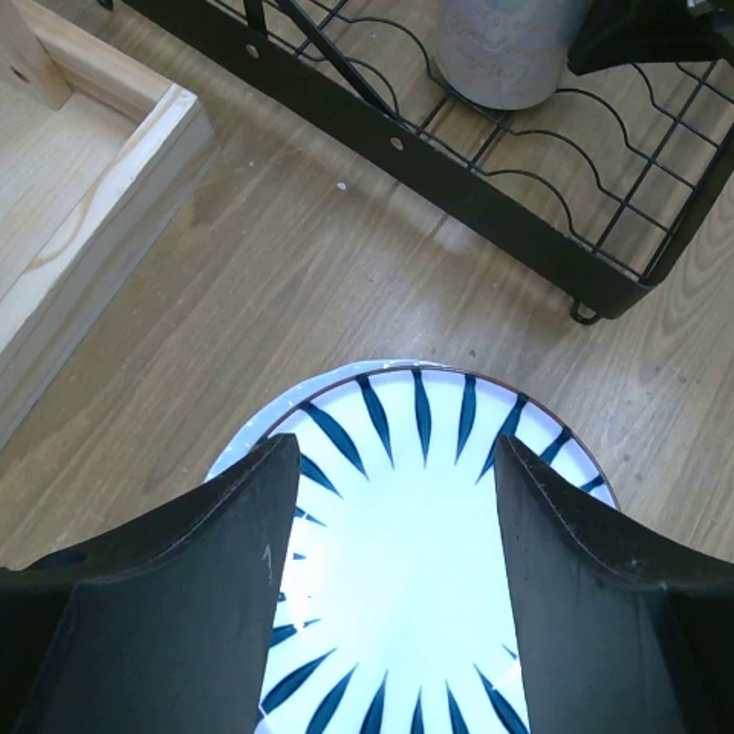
If the robot shifts sideways to the camera's left, does it go toward or away from the rack at (x=592, y=184)?
Answer:
Away from
Which way should the camera pan to push the rack at (x=592, y=184) out of the frame as quickly as possible: right or left?
Answer:
Left
